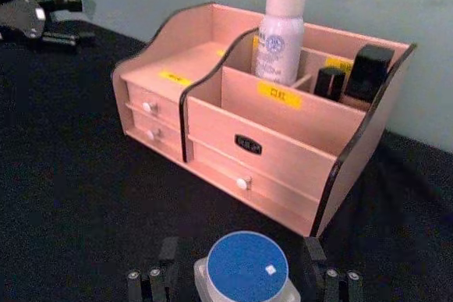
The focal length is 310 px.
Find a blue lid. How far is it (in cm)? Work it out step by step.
Location: (248, 268)
Edges: (207, 267), (288, 267)
Span in pixels = 288 − 207 = 81 px
Actual span ≈ 5.2 cm
Depth = focal length × actual span / span in pixels = 310 × 5.2 / 81 = 19.9 cm
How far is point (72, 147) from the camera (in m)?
0.39
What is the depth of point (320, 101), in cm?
28.2
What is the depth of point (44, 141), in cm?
39.6
